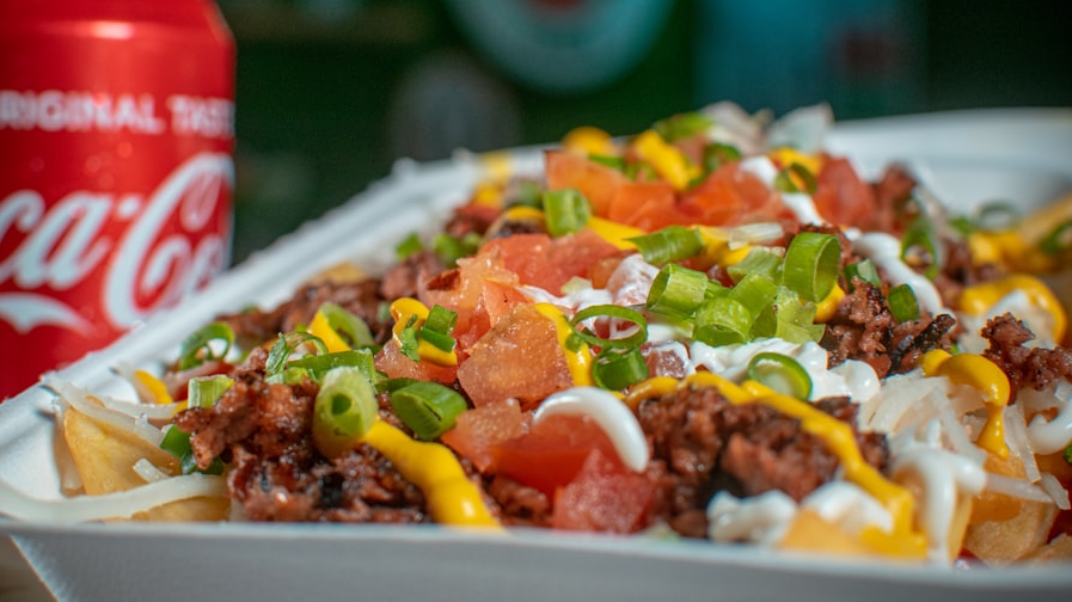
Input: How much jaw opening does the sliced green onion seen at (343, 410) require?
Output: ~1.0 centimeters
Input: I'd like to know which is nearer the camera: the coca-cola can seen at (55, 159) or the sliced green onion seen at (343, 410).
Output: the sliced green onion
